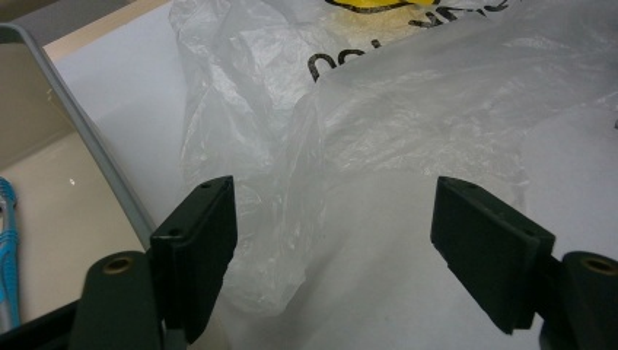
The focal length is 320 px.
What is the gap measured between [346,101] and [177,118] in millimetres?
143

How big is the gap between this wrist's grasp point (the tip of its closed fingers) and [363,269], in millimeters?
85

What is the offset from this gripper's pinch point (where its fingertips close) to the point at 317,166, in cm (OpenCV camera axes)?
(-0.4, -1.3, 11.1)

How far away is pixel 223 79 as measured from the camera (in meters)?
0.269

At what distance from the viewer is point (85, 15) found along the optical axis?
75.25 inches

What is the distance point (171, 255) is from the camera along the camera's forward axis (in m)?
0.066

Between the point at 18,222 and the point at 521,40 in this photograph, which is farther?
the point at 521,40

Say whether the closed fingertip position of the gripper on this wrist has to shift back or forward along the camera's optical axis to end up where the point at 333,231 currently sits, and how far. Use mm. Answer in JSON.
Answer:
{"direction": "forward", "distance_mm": 83}

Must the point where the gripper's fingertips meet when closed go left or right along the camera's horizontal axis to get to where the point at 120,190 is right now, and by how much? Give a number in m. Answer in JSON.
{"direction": "left", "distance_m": 0.080}

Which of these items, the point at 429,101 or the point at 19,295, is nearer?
the point at 19,295

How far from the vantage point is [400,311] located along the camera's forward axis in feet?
0.547

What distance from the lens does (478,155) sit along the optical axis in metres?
0.217

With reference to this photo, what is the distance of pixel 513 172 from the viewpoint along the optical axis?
0.680ft

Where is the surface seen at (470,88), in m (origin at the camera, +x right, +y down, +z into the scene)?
(0.130, -0.070, 0.254)

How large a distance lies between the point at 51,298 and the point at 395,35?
0.314 m

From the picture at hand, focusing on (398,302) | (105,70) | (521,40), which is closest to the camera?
(398,302)

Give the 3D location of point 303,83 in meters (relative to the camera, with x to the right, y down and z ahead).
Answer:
(-0.004, -0.076, 0.261)

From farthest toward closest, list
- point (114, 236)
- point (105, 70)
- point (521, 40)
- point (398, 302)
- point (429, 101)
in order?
point (105, 70)
point (521, 40)
point (429, 101)
point (114, 236)
point (398, 302)

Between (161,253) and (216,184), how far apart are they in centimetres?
3.1

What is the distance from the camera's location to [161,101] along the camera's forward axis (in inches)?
11.18

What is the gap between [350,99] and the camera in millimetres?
258

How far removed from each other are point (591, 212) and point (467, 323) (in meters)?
0.106

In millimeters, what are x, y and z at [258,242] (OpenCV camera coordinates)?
(-31, 42, 196)

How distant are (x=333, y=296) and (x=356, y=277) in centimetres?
1.7

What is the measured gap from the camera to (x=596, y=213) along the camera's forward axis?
18.6cm

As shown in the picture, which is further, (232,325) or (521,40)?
(521,40)

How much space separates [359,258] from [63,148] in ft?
0.826
